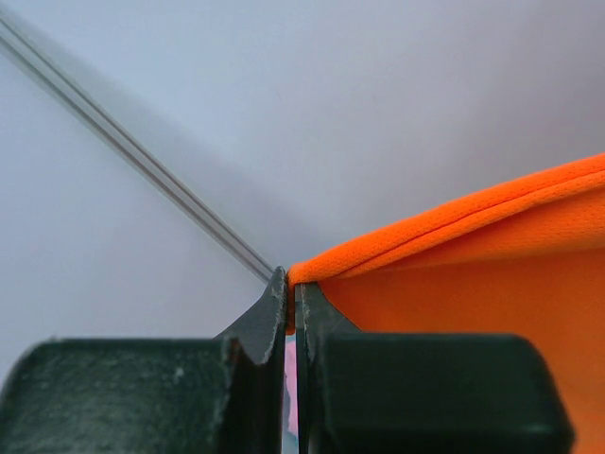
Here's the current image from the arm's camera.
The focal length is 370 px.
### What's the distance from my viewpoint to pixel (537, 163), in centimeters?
I'd say 66 centimeters.

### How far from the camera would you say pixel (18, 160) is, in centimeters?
47 centimeters from the camera.

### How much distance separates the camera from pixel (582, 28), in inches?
Depth: 20 inches.

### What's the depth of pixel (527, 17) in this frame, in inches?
Roughly 20 inches.

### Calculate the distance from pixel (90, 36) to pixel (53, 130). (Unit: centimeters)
It's about 14 centimeters.

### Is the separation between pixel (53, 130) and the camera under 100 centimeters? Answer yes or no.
yes

